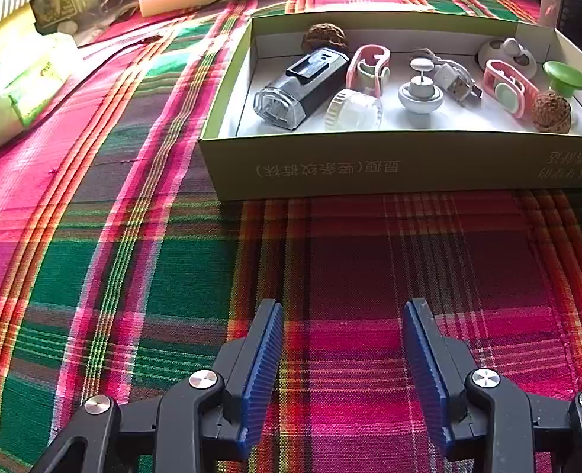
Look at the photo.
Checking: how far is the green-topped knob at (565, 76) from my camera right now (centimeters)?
The distance between the lens and the green-topped knob at (565, 76) is 16.0 centimeters.

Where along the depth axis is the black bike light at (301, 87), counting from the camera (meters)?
The range from the camera to the black bike light at (301, 87) is 0.183 meters.

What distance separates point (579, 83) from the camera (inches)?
The distance between the lens and point (579, 83) is 6.1 inches.

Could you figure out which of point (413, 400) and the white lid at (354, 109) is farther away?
Between point (413, 400) and the white lid at (354, 109), the one lying at greater depth is the white lid at (354, 109).

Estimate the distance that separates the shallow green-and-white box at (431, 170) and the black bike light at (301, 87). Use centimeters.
The distance from the shallow green-and-white box at (431, 170) to the black bike light at (301, 87) is 8.5 centimeters.

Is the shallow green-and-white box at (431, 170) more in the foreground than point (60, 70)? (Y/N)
Y.

